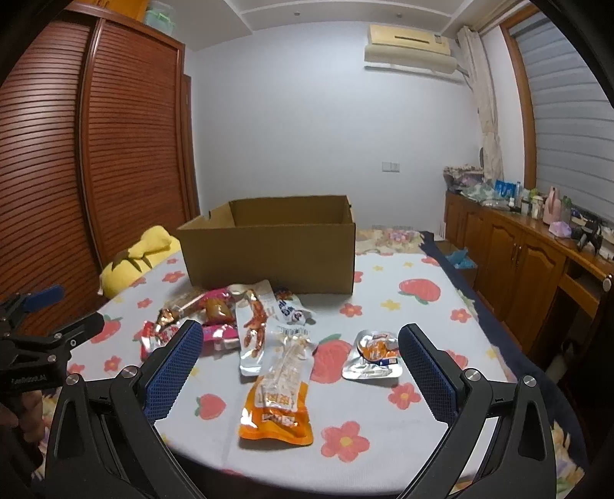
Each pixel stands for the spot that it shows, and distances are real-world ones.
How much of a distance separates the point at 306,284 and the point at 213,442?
0.28 metres

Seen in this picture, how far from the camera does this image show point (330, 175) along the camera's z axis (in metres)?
2.08

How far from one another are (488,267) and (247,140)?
90.67 inches

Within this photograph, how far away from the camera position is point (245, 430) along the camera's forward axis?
0.532 feet

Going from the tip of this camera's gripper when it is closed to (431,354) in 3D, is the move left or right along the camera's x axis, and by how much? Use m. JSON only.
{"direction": "right", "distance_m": 0.049}

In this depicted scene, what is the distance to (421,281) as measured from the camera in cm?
39.9

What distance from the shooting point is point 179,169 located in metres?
1.22

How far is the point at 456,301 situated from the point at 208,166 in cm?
243.0

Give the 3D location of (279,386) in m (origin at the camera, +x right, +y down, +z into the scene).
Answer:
(-0.020, 0.128, 0.203)

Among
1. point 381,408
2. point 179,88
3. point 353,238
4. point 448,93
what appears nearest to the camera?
point 381,408

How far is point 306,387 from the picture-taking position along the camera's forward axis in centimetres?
22.2

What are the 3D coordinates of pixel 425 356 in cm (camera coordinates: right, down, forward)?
(4.8, 3.9, 7.6)

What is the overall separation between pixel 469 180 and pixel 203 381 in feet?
7.29

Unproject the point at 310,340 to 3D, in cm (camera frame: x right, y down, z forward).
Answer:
(1.1, 10.3, 26.9)

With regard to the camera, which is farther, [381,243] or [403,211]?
[403,211]

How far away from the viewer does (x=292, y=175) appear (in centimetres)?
212.7

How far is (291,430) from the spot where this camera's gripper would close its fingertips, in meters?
0.13

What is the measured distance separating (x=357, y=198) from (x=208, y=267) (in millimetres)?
1935

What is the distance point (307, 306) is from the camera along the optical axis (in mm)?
363

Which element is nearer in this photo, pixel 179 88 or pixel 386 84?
pixel 179 88

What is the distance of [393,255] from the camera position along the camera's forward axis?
1.670 feet

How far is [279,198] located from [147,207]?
835 mm

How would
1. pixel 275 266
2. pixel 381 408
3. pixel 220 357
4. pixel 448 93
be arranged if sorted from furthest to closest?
1. pixel 448 93
2. pixel 275 266
3. pixel 220 357
4. pixel 381 408

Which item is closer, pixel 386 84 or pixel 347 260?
pixel 347 260

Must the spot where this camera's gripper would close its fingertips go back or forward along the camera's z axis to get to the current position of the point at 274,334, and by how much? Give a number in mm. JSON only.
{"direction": "forward", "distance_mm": 138}

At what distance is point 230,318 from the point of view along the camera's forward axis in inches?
12.15

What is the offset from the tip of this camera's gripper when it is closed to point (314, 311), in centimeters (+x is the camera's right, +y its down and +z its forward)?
(1.9, 5.0, 21.7)
